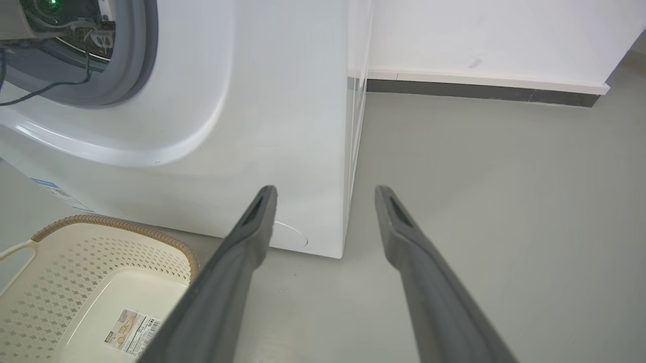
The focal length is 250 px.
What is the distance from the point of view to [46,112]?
0.998 ft

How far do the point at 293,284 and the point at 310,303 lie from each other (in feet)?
0.149

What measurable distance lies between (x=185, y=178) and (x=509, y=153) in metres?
0.713

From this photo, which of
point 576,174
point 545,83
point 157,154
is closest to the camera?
point 157,154

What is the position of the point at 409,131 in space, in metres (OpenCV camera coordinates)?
(0.242, -0.133, 0.684)

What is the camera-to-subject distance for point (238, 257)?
0.075 m

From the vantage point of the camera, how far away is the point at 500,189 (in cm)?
54.2

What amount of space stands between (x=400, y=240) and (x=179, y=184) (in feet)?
1.111

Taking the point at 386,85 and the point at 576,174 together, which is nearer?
the point at 576,174

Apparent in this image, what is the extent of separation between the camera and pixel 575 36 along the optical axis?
572mm

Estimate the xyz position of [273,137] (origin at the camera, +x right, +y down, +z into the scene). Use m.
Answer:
(-0.046, -0.039, 0.234)

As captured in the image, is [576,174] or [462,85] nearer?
[576,174]

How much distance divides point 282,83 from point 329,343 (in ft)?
1.263

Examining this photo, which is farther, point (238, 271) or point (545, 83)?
point (545, 83)

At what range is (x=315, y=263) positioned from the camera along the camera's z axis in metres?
0.464

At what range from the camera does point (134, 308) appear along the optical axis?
0.421 meters

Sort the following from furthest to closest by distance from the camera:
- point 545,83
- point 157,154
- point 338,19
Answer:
point 545,83 → point 157,154 → point 338,19

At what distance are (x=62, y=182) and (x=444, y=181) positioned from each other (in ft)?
2.504

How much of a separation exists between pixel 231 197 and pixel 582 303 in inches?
23.28

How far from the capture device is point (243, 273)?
0.239ft

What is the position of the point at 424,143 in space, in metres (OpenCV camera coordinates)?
(0.270, -0.095, 0.651)

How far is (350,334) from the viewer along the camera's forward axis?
38.8cm

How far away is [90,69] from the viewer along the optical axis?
300 mm
